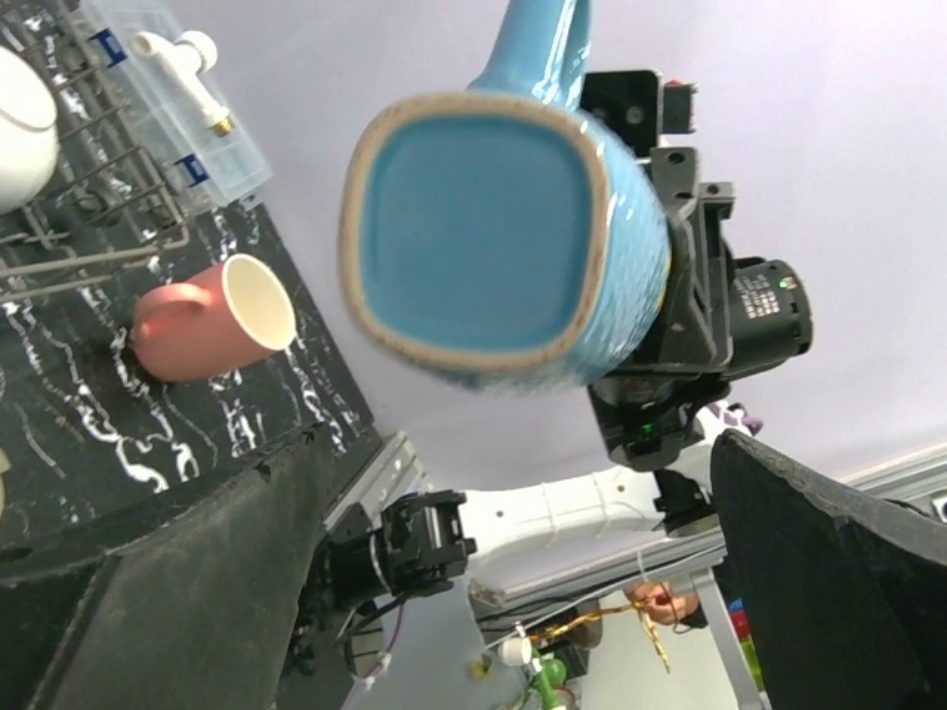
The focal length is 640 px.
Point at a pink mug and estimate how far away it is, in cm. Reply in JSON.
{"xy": [215, 321], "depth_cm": 47.3}
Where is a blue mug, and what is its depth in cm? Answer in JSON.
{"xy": [506, 247], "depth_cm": 11.4}
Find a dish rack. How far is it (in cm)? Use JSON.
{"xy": [102, 221], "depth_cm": 50.2}
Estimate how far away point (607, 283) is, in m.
0.11
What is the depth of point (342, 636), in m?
0.59
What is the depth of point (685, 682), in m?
2.89
